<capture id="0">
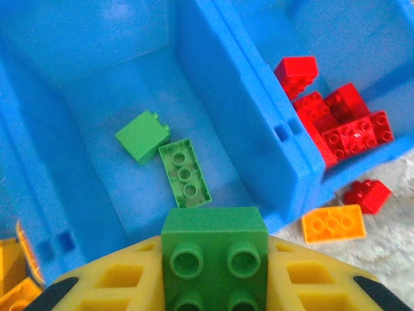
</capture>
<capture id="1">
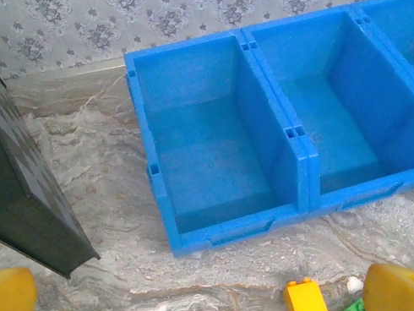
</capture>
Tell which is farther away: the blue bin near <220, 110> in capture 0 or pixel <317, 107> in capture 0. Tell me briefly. Probably pixel <317, 107> in capture 0.
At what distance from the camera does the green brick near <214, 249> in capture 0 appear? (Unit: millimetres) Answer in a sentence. The camera is 76 millimeters from the green brick near <214, 249> in capture 0.
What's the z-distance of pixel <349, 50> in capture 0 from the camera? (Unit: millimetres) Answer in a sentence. The camera is 255 millimeters from pixel <349, 50> in capture 0.
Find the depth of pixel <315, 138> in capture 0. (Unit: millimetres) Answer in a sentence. I'd estimate 250 millimeters.
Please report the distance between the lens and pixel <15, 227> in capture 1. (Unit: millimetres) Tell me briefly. Around 256 millimeters.
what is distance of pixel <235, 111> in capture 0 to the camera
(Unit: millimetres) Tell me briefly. 201 millimeters from the camera.
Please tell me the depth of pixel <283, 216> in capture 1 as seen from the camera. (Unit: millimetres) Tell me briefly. Estimated at 355 millimeters.
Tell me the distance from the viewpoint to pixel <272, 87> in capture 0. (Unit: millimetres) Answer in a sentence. I'd say 171 millimeters.
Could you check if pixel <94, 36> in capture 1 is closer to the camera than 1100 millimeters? Yes.
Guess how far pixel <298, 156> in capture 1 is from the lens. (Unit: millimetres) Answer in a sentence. It's about 326 millimeters away.
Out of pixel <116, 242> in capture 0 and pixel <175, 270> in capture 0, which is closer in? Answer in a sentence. That's pixel <175, 270> in capture 0.
